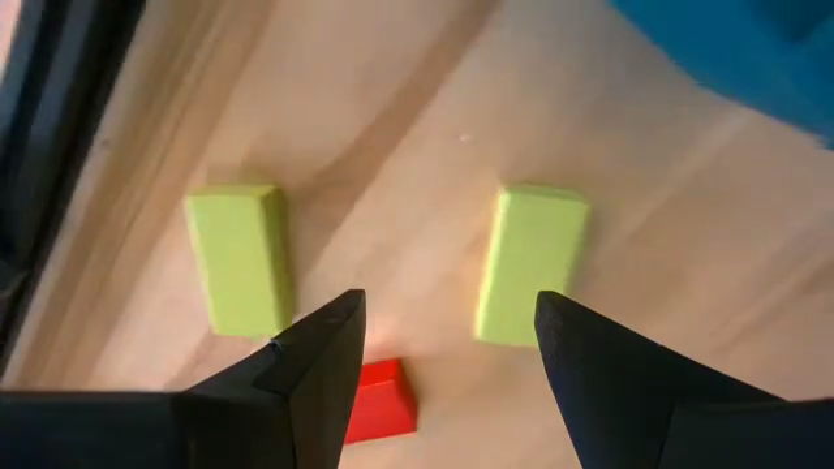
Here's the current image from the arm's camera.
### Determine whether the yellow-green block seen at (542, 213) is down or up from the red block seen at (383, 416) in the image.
up

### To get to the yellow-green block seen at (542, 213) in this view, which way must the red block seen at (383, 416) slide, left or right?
right

